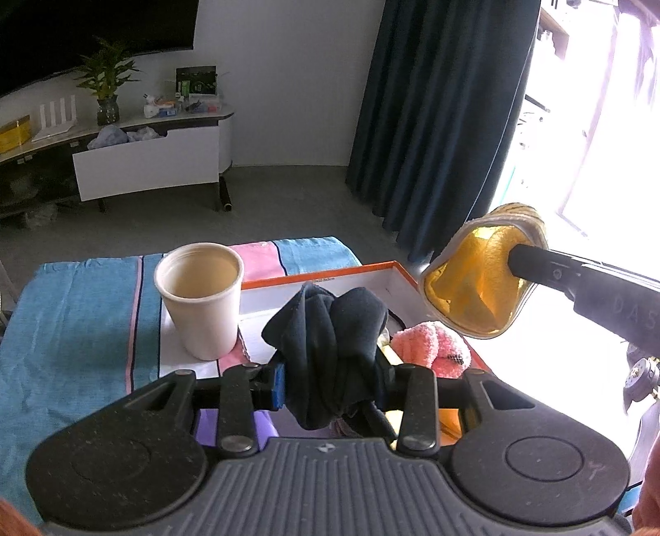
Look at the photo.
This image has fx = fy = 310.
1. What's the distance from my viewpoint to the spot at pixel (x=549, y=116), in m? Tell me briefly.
Maybe 1.152m.
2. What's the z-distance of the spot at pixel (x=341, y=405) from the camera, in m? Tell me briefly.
It's about 0.108m away.
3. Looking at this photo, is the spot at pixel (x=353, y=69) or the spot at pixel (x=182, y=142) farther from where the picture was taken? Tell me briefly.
The spot at pixel (x=353, y=69) is the farther one.
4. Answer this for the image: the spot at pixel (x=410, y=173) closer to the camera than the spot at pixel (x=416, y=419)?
Nope.
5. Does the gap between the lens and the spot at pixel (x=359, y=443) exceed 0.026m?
Yep.
